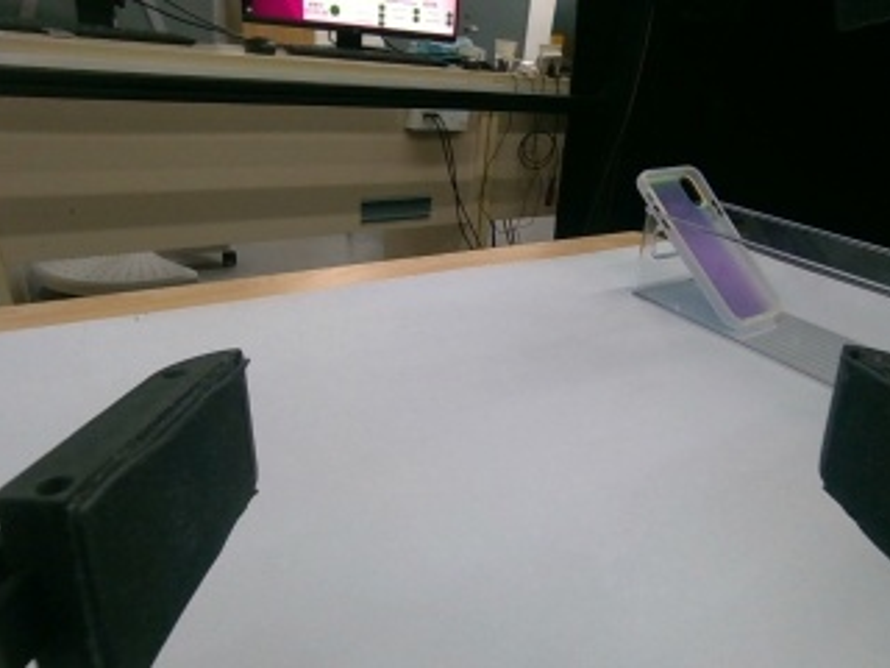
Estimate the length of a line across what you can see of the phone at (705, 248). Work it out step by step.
Physical size ≈ 3.9 cm
Edge pixels: (685, 262), (734, 231)
Apparent size = sqrt((734 - 685)^2 + (262 - 231)^2) = 58 px
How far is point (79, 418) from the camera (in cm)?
28.2
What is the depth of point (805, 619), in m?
0.215
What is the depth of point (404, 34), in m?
1.721
